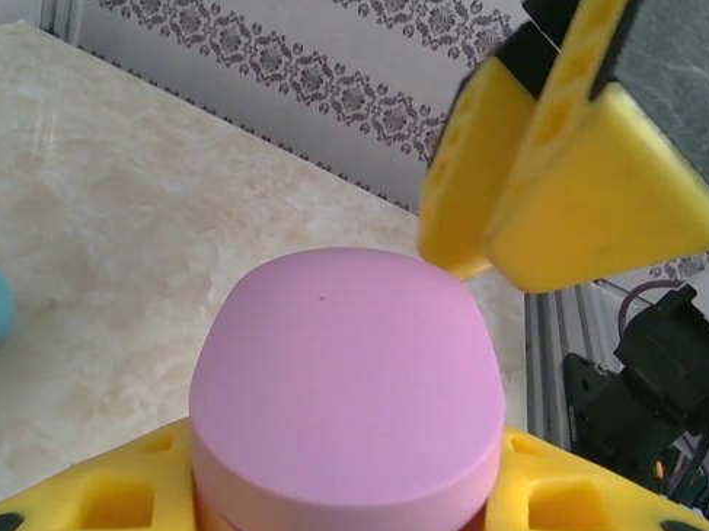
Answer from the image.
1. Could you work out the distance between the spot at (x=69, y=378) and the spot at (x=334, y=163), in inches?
19.8in
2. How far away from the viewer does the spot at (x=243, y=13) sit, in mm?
710mm
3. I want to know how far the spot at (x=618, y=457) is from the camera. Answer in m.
0.469m
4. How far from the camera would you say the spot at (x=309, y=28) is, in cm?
69.9cm
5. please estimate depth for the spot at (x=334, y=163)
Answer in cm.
77.7cm
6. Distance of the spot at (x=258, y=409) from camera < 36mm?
no
